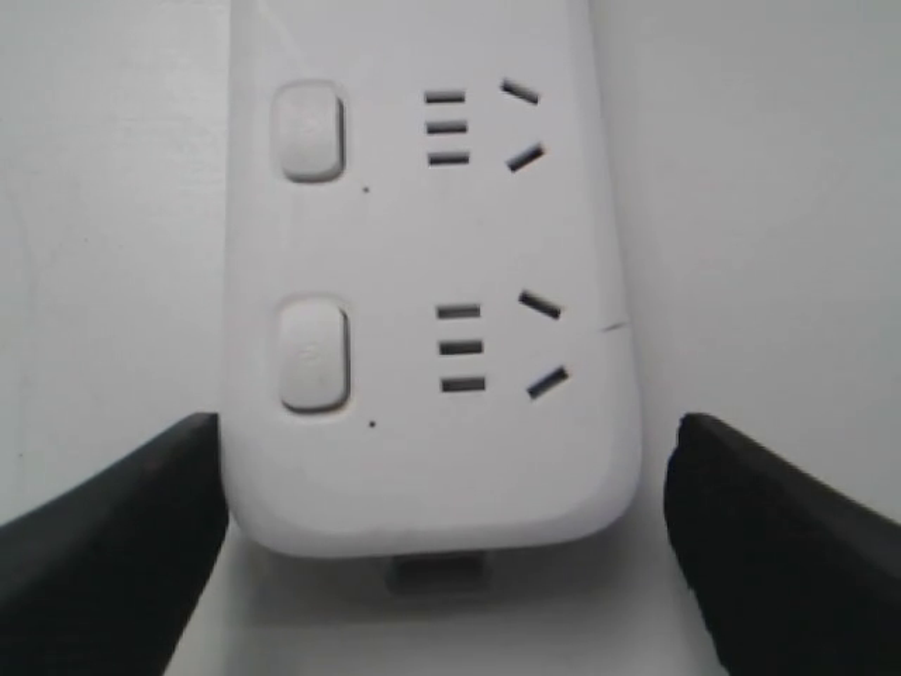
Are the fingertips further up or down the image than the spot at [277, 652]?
up
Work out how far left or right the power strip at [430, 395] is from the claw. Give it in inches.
0.2 in left
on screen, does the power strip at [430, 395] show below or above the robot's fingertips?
above
